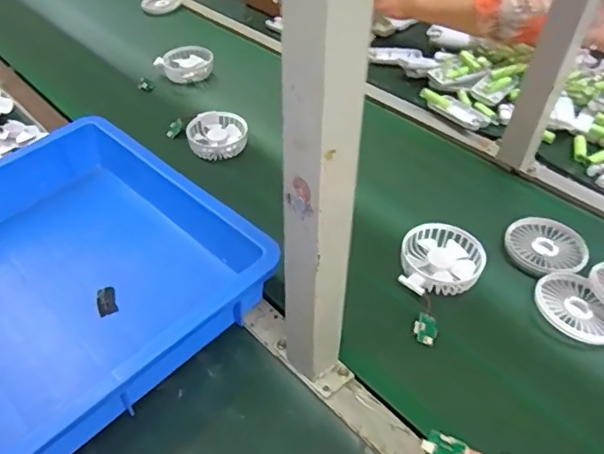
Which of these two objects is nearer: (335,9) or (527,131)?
(335,9)

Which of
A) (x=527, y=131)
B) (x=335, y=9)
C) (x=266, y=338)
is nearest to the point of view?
(x=335, y=9)

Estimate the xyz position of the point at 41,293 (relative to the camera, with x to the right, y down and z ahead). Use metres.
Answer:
(-0.299, 0.077, 0.601)

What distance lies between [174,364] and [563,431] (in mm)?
370

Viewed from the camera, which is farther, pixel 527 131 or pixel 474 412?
pixel 527 131

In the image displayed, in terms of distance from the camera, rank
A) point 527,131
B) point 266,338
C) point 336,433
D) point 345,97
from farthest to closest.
point 527,131 → point 266,338 → point 336,433 → point 345,97

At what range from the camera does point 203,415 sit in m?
0.519

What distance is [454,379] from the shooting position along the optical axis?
0.568 meters

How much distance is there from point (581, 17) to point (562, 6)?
2.4 cm

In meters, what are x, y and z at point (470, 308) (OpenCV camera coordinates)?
(0.178, 0.087, 0.604)

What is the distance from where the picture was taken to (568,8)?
623mm

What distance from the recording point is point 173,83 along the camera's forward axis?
0.934 m

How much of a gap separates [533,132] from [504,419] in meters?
0.376

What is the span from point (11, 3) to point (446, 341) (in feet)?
3.762

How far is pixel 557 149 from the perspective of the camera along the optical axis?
32.08 inches

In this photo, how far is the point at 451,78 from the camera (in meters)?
0.887

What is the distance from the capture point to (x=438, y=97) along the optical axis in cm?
84.7

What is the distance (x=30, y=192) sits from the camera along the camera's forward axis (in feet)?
2.260

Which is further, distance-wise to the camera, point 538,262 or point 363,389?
point 538,262

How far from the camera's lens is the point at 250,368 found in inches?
21.46

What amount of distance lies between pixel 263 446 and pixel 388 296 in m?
0.199

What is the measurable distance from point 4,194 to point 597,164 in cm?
77.9

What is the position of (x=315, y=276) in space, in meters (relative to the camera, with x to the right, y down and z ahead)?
(0.010, 0.039, 0.435)
